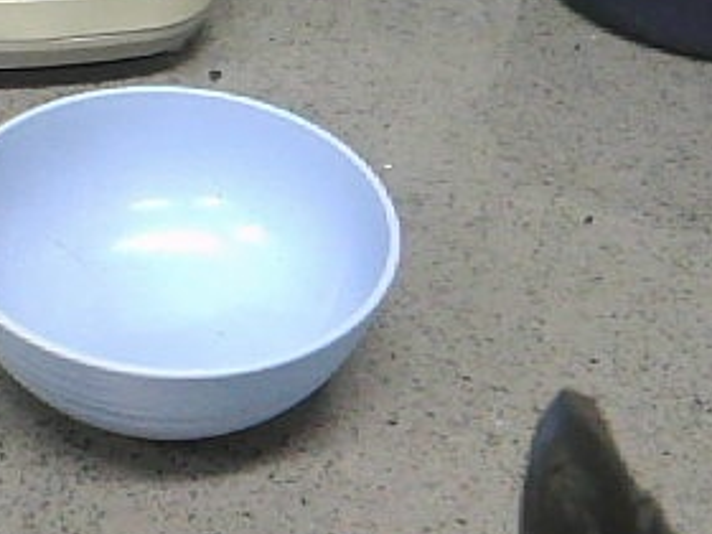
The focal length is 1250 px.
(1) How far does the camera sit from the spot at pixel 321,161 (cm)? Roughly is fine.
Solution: 40
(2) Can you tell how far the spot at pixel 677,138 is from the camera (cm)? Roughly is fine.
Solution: 53
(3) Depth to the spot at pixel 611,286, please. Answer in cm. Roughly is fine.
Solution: 45
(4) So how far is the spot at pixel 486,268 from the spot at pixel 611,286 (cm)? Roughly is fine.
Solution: 4
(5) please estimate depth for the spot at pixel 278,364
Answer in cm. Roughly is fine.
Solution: 32
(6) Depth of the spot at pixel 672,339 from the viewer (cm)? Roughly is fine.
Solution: 43
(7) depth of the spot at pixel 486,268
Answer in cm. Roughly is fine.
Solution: 45
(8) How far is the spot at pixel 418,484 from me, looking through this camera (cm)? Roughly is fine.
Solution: 37
